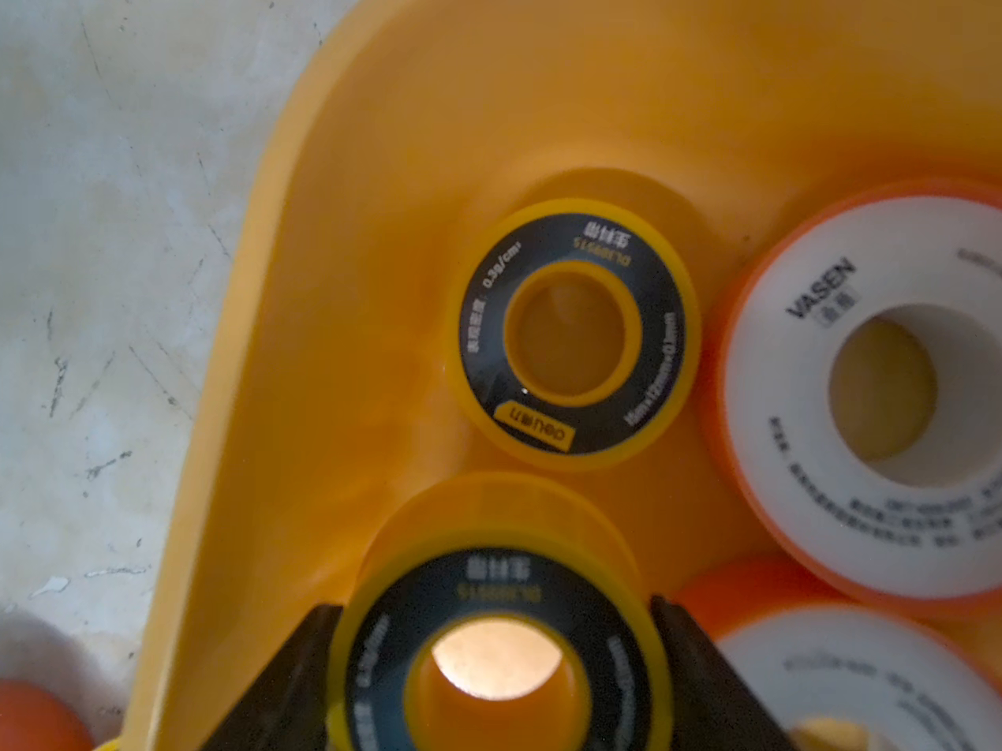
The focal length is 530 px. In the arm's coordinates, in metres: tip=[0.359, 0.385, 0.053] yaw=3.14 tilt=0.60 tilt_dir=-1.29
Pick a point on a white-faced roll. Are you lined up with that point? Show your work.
White-faced roll: at (928, 529)
Where the gripper would land if it went straight down: (477, 635)
Error right in the picture ≈ 0.079 m
Error up in the picture ≈ 0.019 m
Picture right, in the arm's axes = (cos(yaw), sin(yaw)) = (cos(3.14), sin(3.14)) = (-1.000, 0.002)
Picture up, in the arm's axes = (-sin(yaw), cos(yaw)) = (-0.002, -1.000)
Move = error right * picture right + error up * picture up = 0.079 * (-1.000, 0.002) + 0.019 * (-0.002, -1.000) = (-0.079, -0.019) m
New position = tip + move = (0.359, 0.385) + (-0.079, -0.019) = (0.280, 0.366) m
Length of the move = sqrt((-0.079)^2 + (-0.019)^2) = 0.081 m
Lined up (within 0.02 m)? 0.081 >= 0.02, so no
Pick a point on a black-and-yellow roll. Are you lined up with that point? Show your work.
Black-and-yellow roll: at (496, 546)
Where the gripper would land if it went straight down: (477, 635)
Error right in the picture ≈ 0.006 m
Error up in the picture ≈ 0.020 m
Picture right, in the arm's axes = (cos(yaw), sin(yaw)) = (cos(3.14), sin(3.14)) = (-1.000, 0.002)
Picture up, in the arm's axes = (-sin(yaw), cos(yaw)) = (-0.002, -1.000)
Move = error right * picture right + error up * picture up = 0.006 * (-1.000, 0.002) + 0.020 * (-0.002, -1.000) = (-0.006, -0.020) m
New position = tip + move = (0.359, 0.385) + (-0.006, -0.020) = (0.353, 0.365) m
Length of the move = sqrt((-0.006)^2 + (-0.020)^2) = 0.021 m
Lined up (within 0.02 m)? 0.021 >= 0.02, so no
